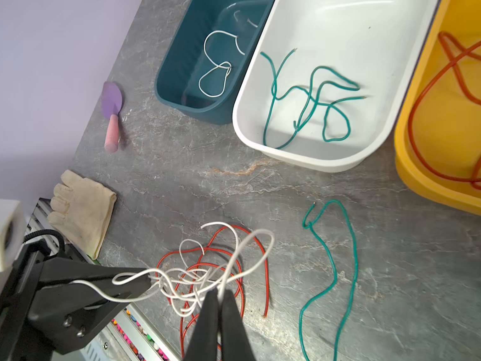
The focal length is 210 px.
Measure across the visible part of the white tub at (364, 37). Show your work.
True size ≈ 17.1 cm
Opposite edges: (258, 43), (404, 96)
Apparent size = √((404 - 258)² + (96 - 43)²) = 155 px
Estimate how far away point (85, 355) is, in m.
0.383
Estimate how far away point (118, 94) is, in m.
0.517
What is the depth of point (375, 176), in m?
0.235
